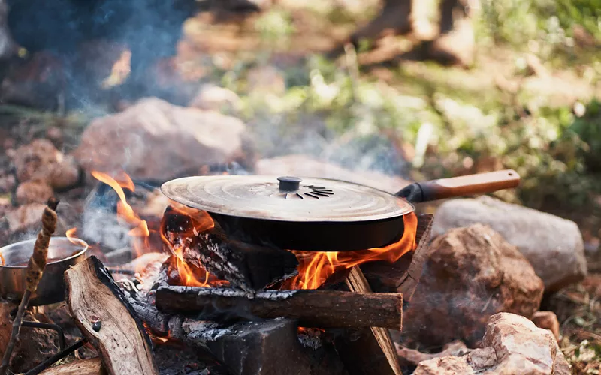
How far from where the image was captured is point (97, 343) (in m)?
1.83

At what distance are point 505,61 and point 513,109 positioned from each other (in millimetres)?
2252

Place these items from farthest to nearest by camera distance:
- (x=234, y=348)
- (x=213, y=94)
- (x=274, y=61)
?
(x=274, y=61) → (x=213, y=94) → (x=234, y=348)

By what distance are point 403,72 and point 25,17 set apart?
6315mm

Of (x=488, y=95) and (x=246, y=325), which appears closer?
(x=246, y=325)

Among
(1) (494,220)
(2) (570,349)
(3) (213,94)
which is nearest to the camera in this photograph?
(2) (570,349)

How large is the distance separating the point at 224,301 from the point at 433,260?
1.62 m

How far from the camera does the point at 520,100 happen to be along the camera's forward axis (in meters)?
7.52

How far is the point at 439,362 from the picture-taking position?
1.90 metres

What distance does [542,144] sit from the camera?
248 inches

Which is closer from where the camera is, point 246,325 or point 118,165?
point 246,325

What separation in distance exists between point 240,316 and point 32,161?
3.54 metres

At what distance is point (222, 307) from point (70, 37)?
581cm

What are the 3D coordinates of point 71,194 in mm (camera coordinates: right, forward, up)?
(-2188, 4492, -68)

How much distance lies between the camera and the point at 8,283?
7.64 feet

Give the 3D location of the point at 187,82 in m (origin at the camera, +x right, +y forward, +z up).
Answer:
(-1.87, 7.76, 1.74)

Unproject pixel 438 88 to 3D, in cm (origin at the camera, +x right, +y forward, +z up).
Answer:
(247, 841, 177)

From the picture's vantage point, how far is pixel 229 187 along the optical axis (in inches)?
91.0

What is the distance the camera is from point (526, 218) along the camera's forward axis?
3.68 metres

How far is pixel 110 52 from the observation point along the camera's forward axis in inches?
263

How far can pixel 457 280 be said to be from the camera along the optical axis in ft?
9.90

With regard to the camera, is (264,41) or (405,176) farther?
(264,41)

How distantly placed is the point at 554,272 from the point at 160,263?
9.32ft
